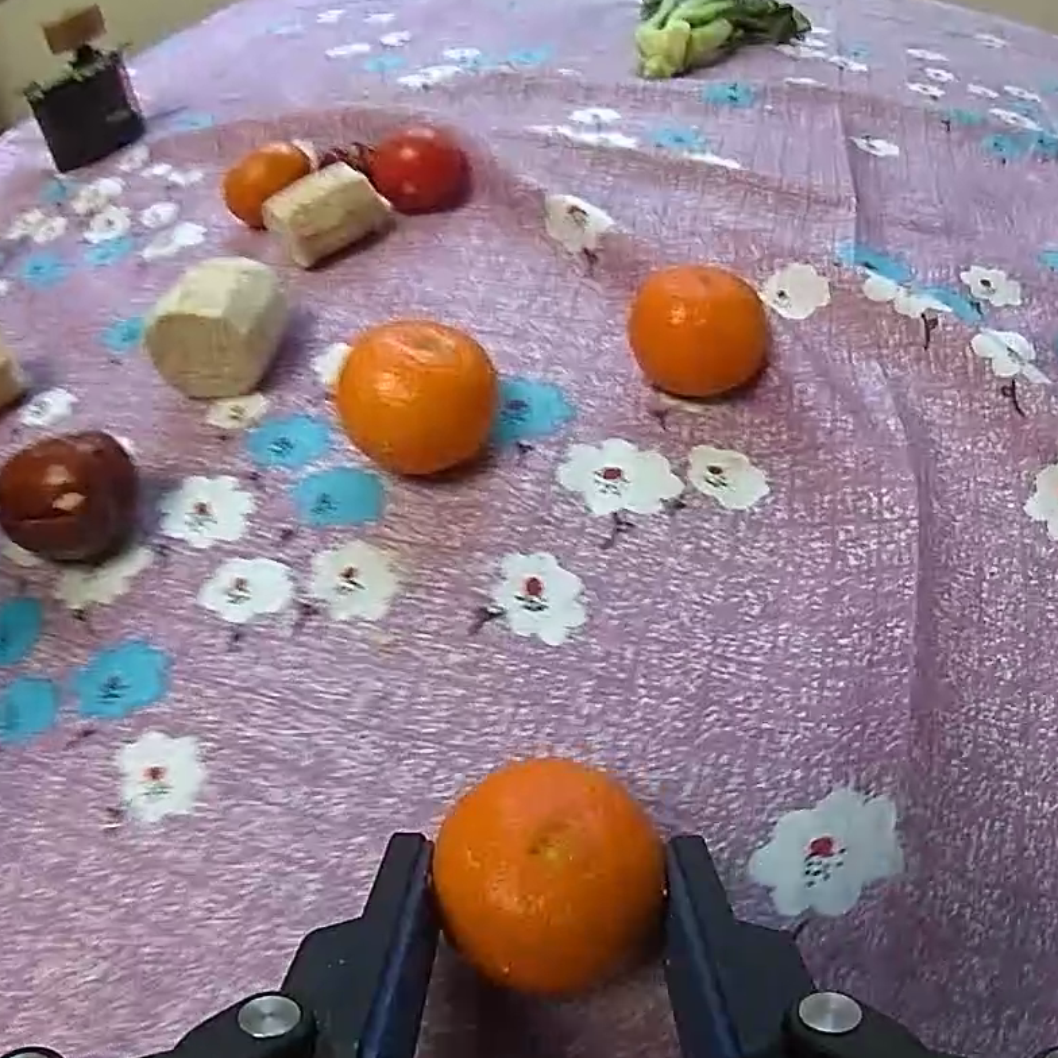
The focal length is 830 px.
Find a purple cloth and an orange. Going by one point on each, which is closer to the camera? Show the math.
Purple cloth: pixel (1047, 729), depth ≈ 13.5 cm
Orange: pixel (545, 862), depth ≈ 10.3 cm
Compare the depths: 10.3 < 13.5
Closer to the camera: orange
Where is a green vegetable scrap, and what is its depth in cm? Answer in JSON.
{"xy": [688, 22], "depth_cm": 32.0}
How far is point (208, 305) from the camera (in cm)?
18.5
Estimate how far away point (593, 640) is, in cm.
15.5
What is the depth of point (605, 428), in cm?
18.5
